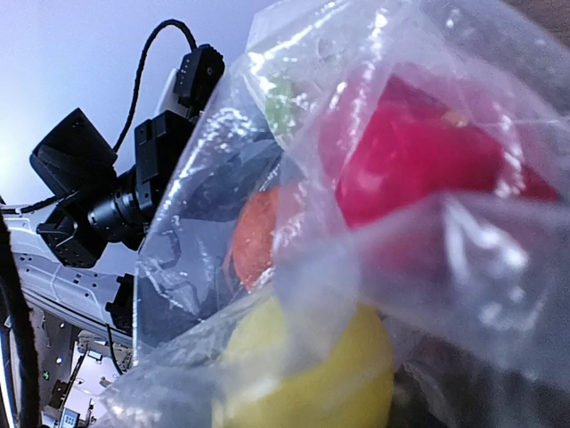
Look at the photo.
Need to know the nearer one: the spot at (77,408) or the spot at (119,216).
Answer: the spot at (119,216)
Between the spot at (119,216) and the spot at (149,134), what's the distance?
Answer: roughly 3.2 in
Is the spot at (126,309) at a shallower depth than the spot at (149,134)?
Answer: no
